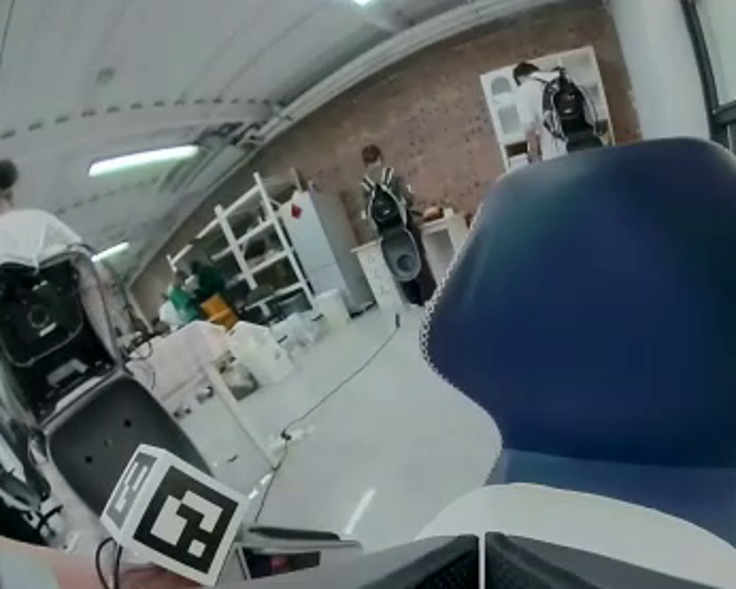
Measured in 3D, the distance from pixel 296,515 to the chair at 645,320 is 1.4 metres.
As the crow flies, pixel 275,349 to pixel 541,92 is 2.9 metres.
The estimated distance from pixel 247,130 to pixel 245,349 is 3.0 metres.
